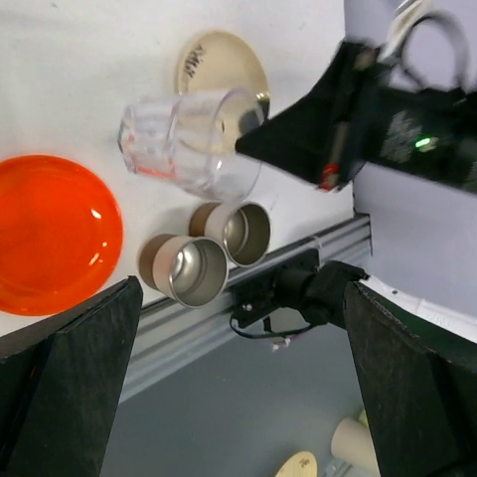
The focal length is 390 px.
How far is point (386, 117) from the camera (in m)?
0.251
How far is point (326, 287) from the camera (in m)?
0.514
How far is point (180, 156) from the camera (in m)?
0.271
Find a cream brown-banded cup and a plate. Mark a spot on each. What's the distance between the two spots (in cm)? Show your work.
Cream brown-banded cup: at (184, 267), depth ≈ 47.5 cm
Plate: at (45, 218), depth ≈ 37.1 cm
Offset in the image plane ≈ 12.7 cm
Depth offset = 47.5 - 37.1 = 10.4 cm
Straight-line distance = √(offset in the image plane² + depth offset²) = √(12.7² + 10.4²) = 16.4 cm
